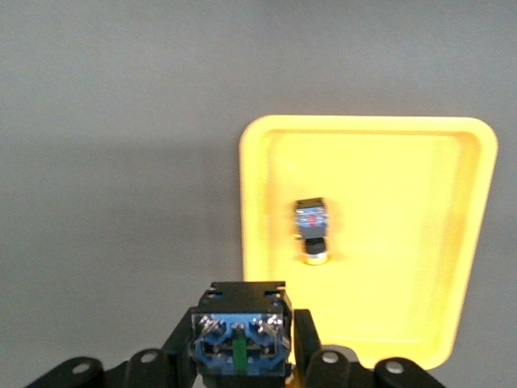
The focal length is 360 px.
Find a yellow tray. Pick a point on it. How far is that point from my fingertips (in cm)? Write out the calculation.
Where the fingertips would meet: pixel (241, 337), depth ~ 16.4 cm
Yellow tray: pixel (402, 183), depth ~ 41.6 cm
Ahead = object depth - fingertip depth = 41.6 - 16.4 = 25.2 cm
Right of the fingertips ~ 17.0 cm
Down from the fingertips ~ -8.6 cm
Straight-line distance = sqrt(ahead**2 + right**2 + down**2) = sqrt(25.2**2 + 17.0**2 + (-8.6)**2) = 31.6 cm
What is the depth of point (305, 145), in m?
0.408
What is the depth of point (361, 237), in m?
0.444
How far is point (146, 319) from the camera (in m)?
0.520
